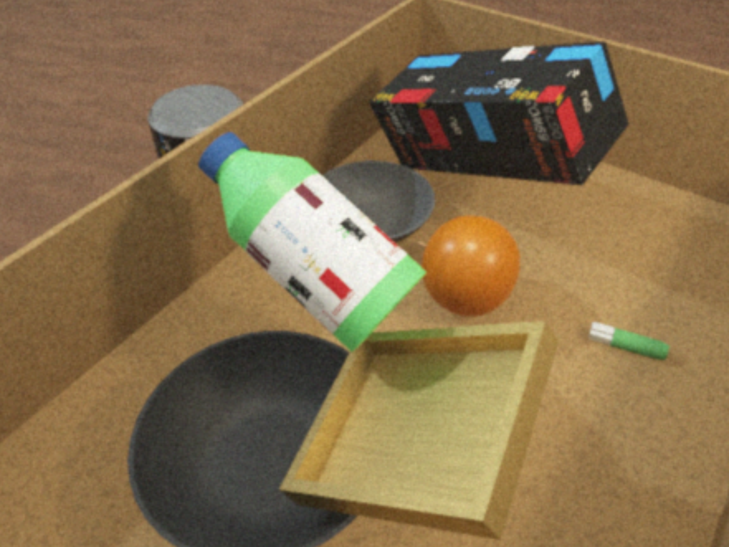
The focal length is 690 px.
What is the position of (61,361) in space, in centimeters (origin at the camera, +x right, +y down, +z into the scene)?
(-20.0, 5.7, 46.4)

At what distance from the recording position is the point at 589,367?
0.484 meters

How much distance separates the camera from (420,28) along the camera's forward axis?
0.679 meters

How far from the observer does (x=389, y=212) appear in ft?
1.962

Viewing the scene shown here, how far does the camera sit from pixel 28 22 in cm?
89.2

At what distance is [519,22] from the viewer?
2.008ft

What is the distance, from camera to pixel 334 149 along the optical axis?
2.095 ft

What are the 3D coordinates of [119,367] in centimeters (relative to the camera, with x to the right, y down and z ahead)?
(-17.1, 6.5, 49.0)

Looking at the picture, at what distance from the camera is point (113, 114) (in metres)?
0.729

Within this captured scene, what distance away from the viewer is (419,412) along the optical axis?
1.252ft

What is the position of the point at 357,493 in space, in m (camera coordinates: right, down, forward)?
(-0.003, 0.107, 0.347)

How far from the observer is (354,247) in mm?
382
